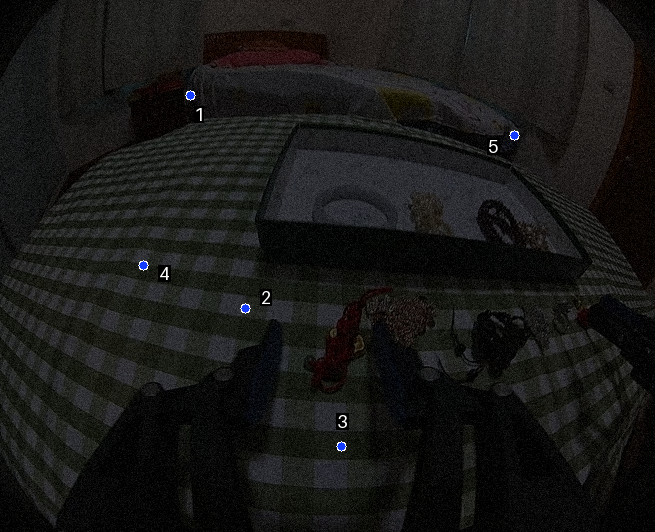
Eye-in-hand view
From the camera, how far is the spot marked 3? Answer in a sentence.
In camera coordinates, the spot marked 3 has a depth of 9.1 cm.
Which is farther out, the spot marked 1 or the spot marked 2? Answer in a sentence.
Of the spot marked 1 and the spot marked 2, the camera is farther from the spot marked 1.
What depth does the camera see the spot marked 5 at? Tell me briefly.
The depth of the spot marked 5 is 108.3 cm.
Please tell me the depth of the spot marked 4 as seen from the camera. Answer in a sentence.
The camera sees the spot marked 4 at a depth of 14.9 cm.
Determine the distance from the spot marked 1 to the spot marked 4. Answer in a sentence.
The 3D distance between the spot marked 1 and the spot marked 4 comes to 231.5 cm.
